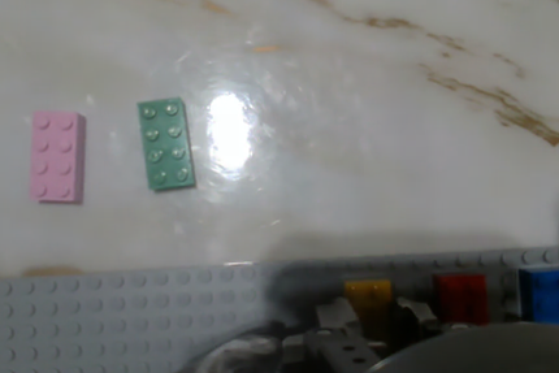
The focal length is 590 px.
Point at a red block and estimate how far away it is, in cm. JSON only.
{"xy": [460, 306], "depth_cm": 21.0}
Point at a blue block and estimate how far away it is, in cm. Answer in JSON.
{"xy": [547, 285], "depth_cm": 20.6}
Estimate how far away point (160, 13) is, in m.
0.221
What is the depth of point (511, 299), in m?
0.217
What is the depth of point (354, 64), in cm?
22.3
